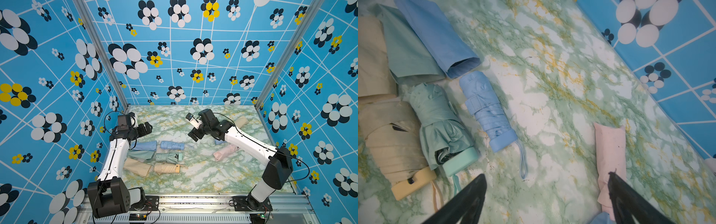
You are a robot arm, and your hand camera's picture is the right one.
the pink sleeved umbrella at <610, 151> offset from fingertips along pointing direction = 5.8 in
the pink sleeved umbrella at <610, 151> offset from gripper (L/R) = 5.7 in right
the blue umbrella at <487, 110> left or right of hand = left
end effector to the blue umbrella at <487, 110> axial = 6.2 in
